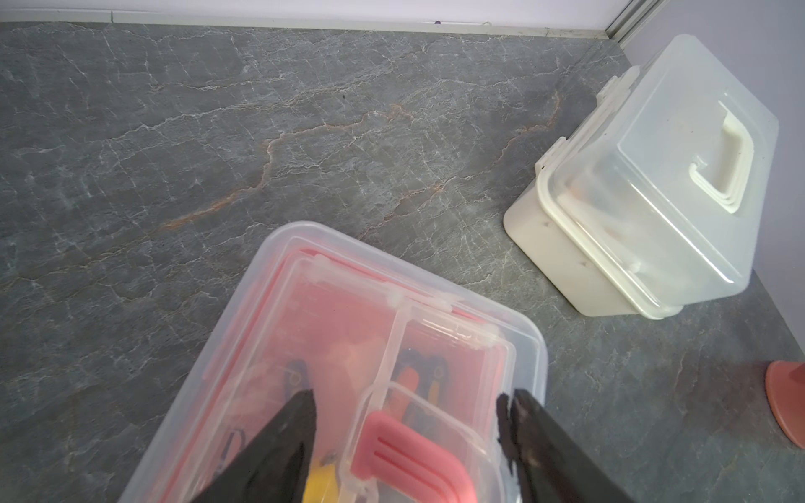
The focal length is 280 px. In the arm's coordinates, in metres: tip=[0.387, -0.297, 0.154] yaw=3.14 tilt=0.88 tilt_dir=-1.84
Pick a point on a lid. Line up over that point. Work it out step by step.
Lid: at (660, 187)
Spot straight below the gripper: (352, 382)
Offset right in the picture ~ 0.186 m
Offset up in the picture ~ 0.118 m
Picture right, in the arm's axes = (cos(yaw), sin(yaw)) = (cos(3.14), sin(3.14)) = (-1.000, 0.002)
Picture up, in the arm's axes = (-sin(yaw), cos(yaw)) = (-0.002, -1.000)
Move = offset right * picture right + offset up * picture up = 0.186 * (-1.000, 0.002) + 0.118 * (-0.002, -1.000) = (-0.186, -0.118) m
Target = tip + move = (0.387, -0.297) + (-0.186, -0.118) = (0.201, -0.415) m
Length of the move = sqrt((-0.186)**2 + (-0.118)**2) = 0.220 m
Lined up to begin with (within 0.02 m)? 0.220 >= 0.02, so no
